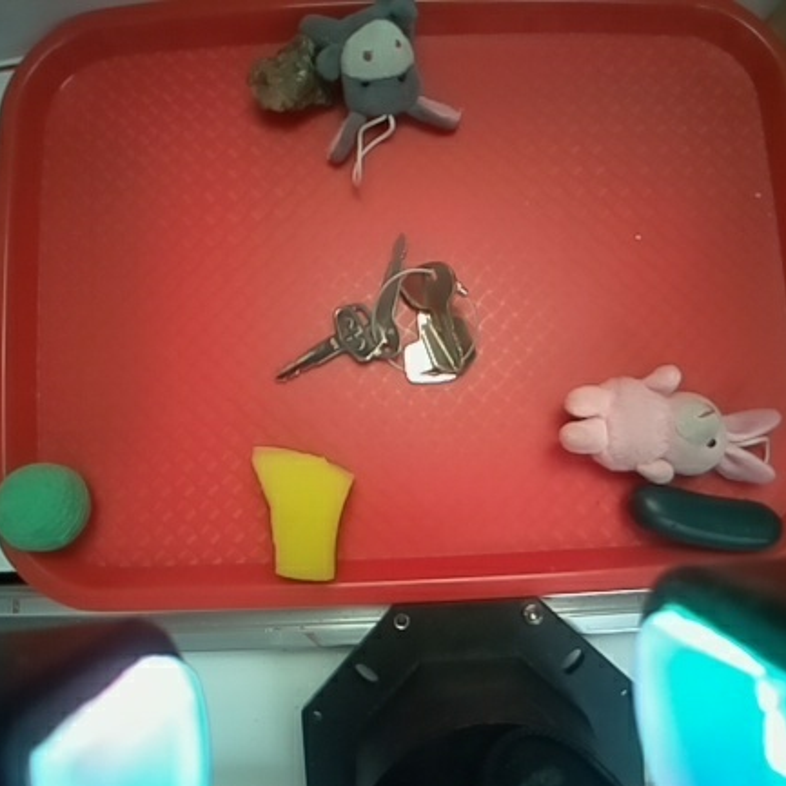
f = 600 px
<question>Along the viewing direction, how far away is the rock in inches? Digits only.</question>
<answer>10.7</answer>
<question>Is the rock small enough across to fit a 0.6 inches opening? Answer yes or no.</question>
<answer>No</answer>
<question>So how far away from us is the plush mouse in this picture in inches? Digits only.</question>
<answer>10.3</answer>
